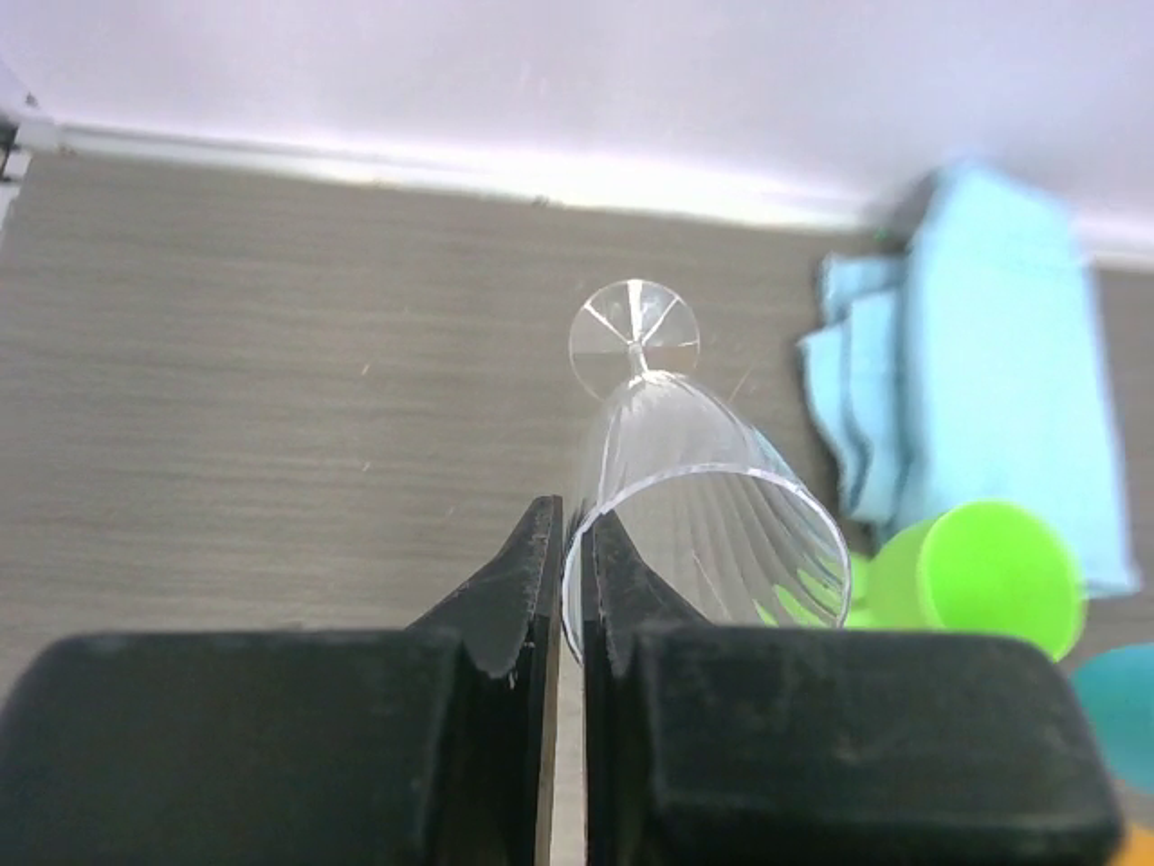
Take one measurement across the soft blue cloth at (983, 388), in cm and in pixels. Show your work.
Real span ≈ 20.8 cm
Edges: (815, 417), (1103, 369)
Span in the image = √((1103 - 815)² + (417 - 369)²) = 292 px
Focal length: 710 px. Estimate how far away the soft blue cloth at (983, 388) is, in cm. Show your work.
Depth = focal length · real span / span in the image = 710 · 20.8 / 292 = 50.6 cm
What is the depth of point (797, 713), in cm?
3.2
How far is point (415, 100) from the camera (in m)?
0.517
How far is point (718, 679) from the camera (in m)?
0.033
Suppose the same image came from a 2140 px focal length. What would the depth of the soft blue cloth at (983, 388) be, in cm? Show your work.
Depth = focal length · real span / span in the image = 2140 · 20.8 / 292 = 152.4 cm
